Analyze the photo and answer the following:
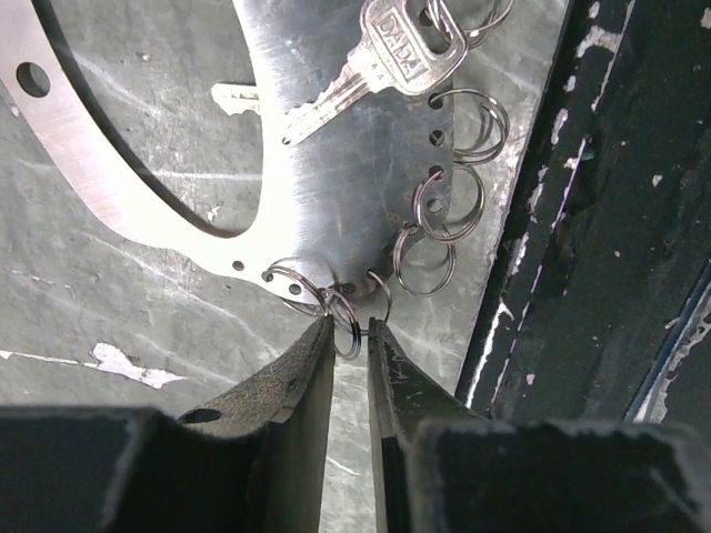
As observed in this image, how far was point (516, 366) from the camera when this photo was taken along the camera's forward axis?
6.63 inches

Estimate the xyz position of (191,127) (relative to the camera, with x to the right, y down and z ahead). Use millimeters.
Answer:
(-47, -40, 139)

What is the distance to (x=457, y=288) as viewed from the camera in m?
0.157

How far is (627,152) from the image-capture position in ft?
0.432

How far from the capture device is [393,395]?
0.084 m

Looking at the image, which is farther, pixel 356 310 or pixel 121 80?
pixel 356 310

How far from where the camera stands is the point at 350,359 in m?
0.172

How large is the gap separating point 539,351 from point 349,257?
0.246ft

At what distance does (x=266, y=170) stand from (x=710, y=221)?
132 mm

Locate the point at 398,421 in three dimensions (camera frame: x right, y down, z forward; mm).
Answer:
(6, 23, 71)

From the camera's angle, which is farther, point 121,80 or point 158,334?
point 158,334

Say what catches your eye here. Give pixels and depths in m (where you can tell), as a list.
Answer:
- black rail (623, 222): 0.141 m
- keyring (346, 189)

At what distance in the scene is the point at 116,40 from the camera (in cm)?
13.0

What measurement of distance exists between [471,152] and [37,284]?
15.2 centimetres

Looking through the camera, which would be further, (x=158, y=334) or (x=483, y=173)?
(x=158, y=334)

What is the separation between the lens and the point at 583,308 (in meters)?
0.155

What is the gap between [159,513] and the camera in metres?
0.036
